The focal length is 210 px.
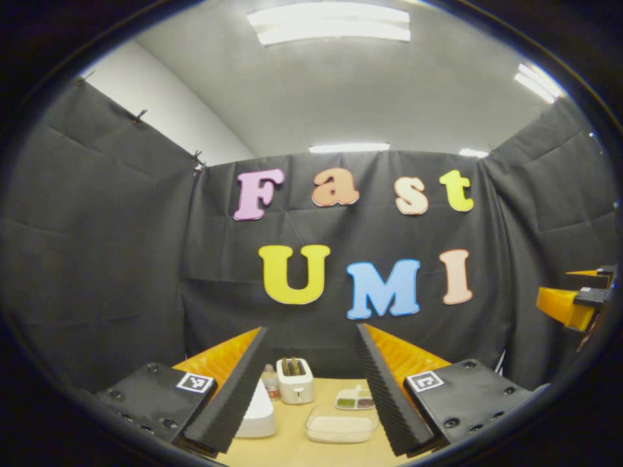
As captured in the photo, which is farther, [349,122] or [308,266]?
[349,122]

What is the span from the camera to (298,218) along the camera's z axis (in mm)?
1081

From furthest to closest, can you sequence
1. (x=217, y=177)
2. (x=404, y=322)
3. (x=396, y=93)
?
(x=396, y=93), (x=217, y=177), (x=404, y=322)

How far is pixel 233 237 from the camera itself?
1117mm

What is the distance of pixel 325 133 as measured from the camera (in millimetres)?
2822

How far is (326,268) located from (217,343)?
79.6 cm

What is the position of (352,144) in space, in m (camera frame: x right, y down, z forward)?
(0.641, -1.582, 2.912)

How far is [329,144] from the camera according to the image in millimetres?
3088

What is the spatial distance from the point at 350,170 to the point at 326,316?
0.890 metres

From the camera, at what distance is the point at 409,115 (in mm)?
2076

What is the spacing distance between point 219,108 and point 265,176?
2.249m

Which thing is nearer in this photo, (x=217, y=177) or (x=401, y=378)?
(x=401, y=378)

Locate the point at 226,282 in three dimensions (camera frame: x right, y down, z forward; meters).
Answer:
(-0.460, 0.301, 1.030)

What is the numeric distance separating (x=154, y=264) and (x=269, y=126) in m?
2.755

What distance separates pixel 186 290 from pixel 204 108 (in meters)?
2.740

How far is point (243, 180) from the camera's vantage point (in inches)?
48.98

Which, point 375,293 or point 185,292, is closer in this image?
point 375,293

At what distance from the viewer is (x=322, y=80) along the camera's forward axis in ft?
5.825

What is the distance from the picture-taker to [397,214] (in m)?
0.970

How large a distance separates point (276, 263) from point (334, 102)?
7.924ft

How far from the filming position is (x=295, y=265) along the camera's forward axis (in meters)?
1.010

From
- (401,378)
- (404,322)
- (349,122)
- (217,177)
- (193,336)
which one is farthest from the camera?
(349,122)

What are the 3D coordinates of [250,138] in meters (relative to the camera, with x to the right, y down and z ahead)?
(-1.013, -1.808, 3.023)
